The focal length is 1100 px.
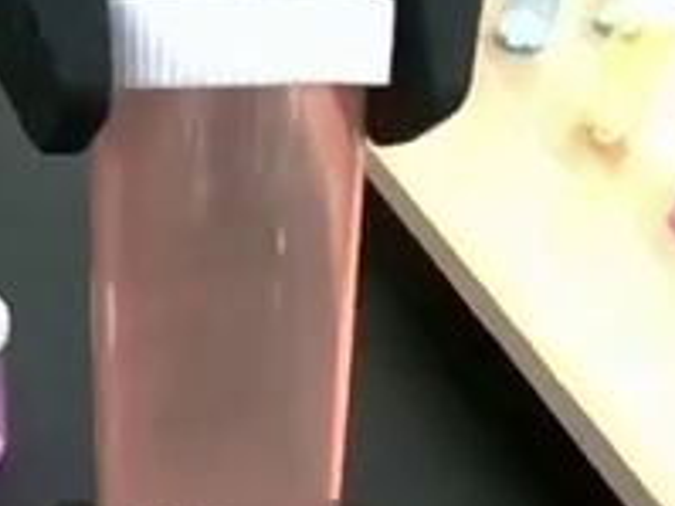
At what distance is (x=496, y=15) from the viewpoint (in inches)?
20.77

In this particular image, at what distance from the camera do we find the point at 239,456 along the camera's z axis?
0.090 meters

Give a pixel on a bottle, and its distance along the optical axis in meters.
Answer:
(225,351), 0.088 meters

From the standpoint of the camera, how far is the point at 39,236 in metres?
0.435

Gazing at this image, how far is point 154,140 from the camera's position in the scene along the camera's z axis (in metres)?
0.086

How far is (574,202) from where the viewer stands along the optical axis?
17.03 inches

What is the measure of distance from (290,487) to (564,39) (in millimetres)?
460

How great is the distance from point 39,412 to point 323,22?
0.305 meters

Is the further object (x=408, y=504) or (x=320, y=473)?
(x=408, y=504)

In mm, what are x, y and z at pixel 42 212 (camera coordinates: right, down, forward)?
(-123, -18, 447)

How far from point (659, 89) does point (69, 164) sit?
0.825 ft

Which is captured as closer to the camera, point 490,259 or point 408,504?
point 408,504

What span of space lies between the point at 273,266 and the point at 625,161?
390mm

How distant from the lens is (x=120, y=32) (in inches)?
3.35

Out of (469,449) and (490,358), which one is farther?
(490,358)

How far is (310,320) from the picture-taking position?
0.091 meters

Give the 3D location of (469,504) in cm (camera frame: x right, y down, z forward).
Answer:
(4.2, 8.3, 37.1)

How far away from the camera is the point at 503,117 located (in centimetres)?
47.1
